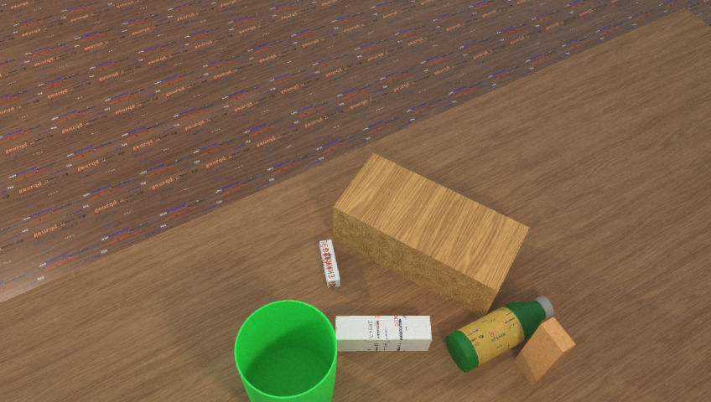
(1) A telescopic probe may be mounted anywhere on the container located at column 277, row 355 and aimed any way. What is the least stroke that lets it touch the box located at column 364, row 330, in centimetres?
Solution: 1.9
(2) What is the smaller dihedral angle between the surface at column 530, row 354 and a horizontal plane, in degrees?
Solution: 90
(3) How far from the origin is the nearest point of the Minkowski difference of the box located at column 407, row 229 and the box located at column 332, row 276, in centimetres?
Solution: 1.1
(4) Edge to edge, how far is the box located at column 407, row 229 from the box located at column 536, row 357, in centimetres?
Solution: 6.8
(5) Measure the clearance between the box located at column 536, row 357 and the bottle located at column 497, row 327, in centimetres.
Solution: 1.1
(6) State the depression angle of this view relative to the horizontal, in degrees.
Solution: 56
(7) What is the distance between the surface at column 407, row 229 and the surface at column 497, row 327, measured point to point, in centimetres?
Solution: 17.2
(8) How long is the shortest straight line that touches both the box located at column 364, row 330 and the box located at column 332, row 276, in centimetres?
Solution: 6.1
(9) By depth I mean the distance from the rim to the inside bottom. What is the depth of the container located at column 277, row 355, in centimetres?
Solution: 13.7
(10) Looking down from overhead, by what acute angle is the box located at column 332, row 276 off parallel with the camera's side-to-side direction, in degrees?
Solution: 78
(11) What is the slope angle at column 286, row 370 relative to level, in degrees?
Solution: 0
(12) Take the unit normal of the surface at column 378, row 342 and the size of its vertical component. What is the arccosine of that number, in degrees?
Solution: 88
